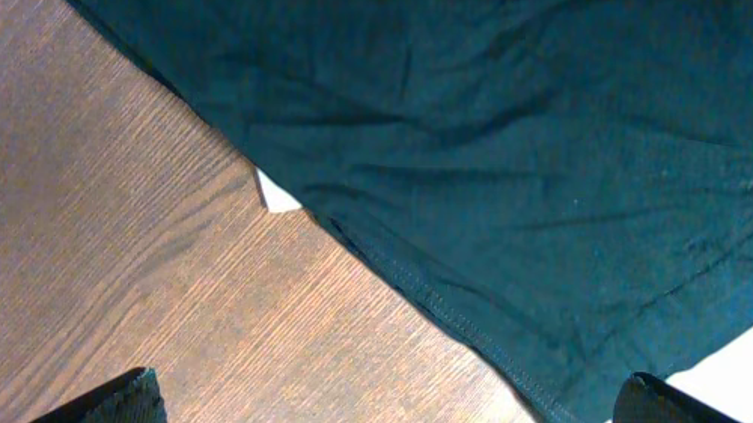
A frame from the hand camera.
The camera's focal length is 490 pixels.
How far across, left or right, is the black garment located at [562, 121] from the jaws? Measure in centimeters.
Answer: 10.7 cm right
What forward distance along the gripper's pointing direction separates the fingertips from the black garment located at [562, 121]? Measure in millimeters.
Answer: 232 mm
